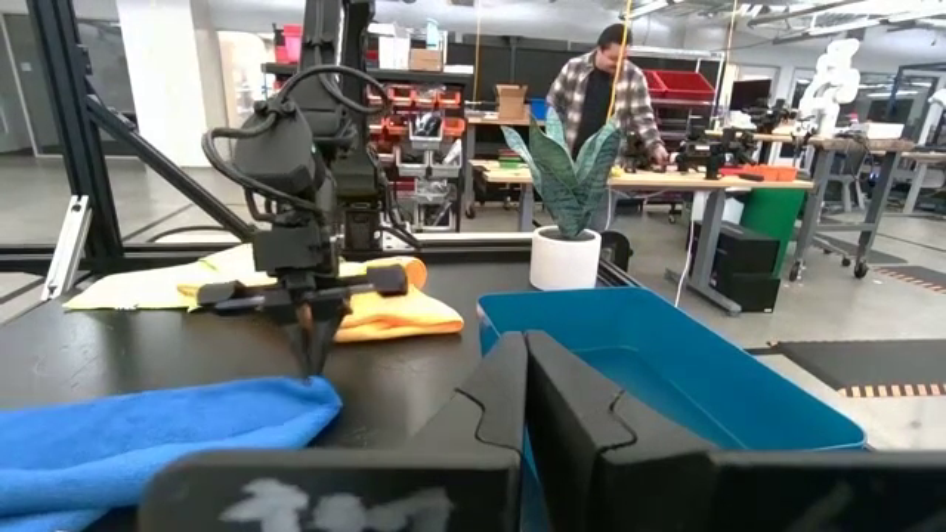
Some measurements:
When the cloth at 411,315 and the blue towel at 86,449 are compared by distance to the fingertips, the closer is the blue towel.
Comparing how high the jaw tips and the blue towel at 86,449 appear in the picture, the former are higher.
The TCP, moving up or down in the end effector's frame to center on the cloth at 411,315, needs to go 17.2 cm down.
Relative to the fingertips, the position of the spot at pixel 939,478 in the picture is lower.
